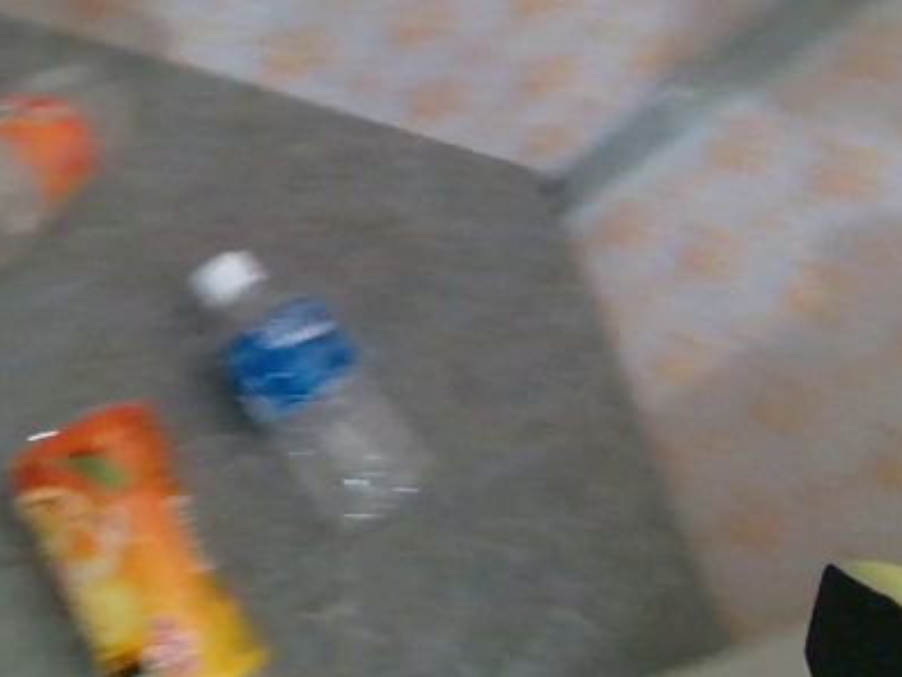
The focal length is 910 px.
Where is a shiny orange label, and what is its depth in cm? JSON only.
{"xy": [44, 127], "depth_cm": 44.2}
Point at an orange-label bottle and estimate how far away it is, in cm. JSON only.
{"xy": [170, 643], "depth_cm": 34.9}
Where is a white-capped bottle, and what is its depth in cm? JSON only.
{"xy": [299, 379], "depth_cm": 46.4}
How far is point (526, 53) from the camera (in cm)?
70.5
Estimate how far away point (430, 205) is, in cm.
71.8
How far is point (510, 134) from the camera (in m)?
0.80
